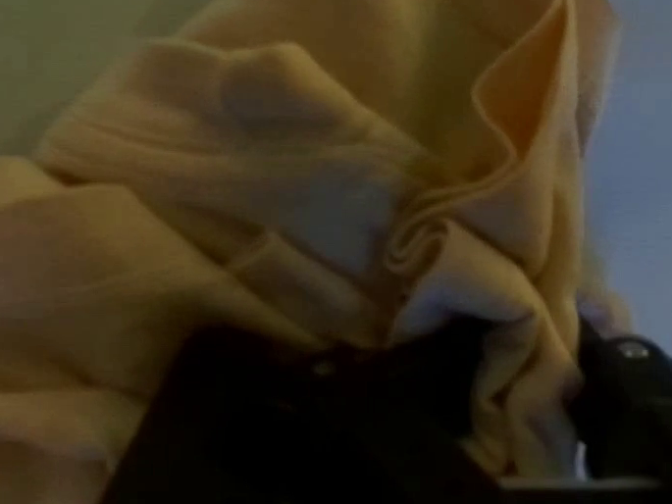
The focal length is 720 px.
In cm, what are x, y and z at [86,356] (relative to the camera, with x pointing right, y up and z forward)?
(-4.5, -1.9, 13.3)

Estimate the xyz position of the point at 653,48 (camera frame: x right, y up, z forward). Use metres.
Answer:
(0.071, 0.046, 0.156)

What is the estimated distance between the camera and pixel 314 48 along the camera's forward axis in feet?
0.445

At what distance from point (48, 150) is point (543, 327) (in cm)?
9.6

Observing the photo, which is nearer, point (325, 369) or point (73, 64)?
point (325, 369)

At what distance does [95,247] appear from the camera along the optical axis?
0.128 metres

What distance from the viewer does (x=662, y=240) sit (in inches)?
6.71

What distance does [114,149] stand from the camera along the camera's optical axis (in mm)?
133

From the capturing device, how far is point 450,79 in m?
0.139

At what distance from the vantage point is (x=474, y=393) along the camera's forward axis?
0.106 metres

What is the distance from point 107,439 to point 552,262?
0.284ft

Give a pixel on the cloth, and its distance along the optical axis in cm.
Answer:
[295,119], 12.9 cm

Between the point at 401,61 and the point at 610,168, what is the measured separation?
61 millimetres

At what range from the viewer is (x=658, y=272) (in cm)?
17.3

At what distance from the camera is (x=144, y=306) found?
0.130m

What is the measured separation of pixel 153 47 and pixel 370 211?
0.161 ft
